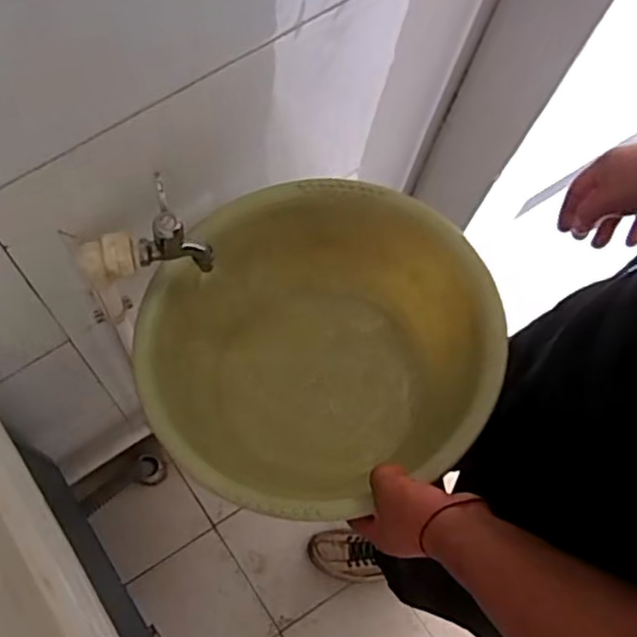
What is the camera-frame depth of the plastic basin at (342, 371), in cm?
67.9
